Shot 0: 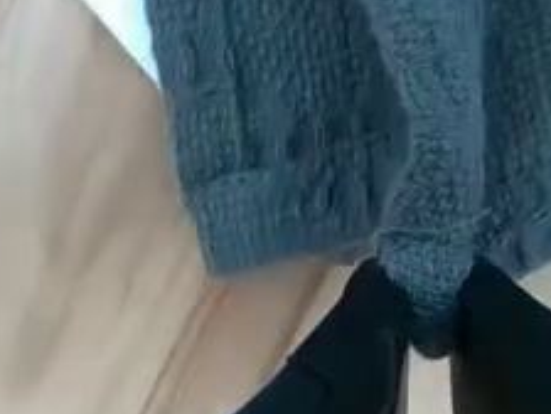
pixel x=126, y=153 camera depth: 5 in
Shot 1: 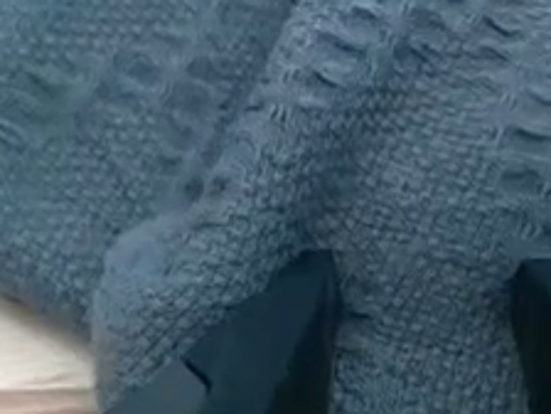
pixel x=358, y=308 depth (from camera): 4 in
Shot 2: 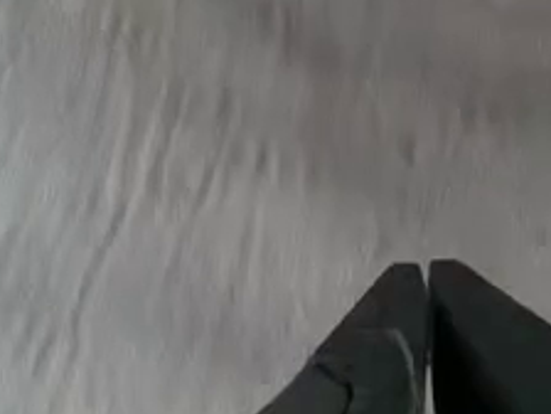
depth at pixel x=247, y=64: 7 in
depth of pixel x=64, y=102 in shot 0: 5 in
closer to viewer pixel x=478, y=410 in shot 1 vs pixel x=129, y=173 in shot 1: pixel x=478, y=410 in shot 1
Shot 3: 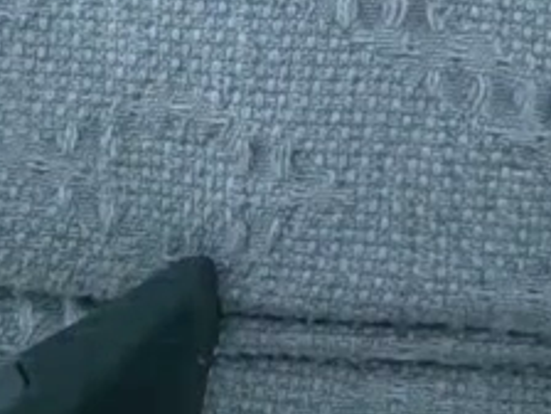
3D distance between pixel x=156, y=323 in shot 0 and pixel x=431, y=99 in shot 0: 2 in
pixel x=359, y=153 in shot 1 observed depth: 5 in
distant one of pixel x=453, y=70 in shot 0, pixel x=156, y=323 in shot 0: pixel x=156, y=323 in shot 0
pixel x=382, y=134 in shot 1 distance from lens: 5 in
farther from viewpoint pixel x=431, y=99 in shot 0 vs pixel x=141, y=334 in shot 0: pixel x=141, y=334 in shot 0
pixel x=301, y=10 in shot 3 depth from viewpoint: 5 in
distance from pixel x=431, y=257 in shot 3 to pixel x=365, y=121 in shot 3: 1 in
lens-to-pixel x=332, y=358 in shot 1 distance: 4 in
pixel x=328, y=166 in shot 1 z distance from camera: 5 in
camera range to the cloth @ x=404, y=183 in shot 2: 7 in
